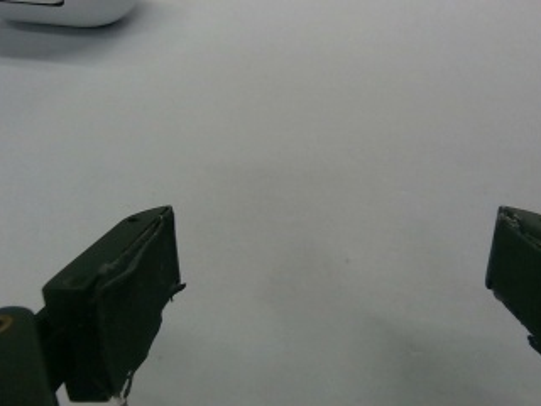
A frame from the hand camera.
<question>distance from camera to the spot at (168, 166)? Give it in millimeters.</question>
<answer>183 mm</answer>
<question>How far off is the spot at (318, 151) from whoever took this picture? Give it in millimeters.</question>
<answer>182 mm</answer>
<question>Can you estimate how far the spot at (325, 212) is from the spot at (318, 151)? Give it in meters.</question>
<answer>0.037 m</answer>
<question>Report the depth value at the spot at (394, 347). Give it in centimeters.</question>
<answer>12.3 cm</answer>
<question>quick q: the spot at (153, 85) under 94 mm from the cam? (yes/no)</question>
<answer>no</answer>
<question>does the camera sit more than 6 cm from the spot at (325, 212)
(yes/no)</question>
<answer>yes</answer>
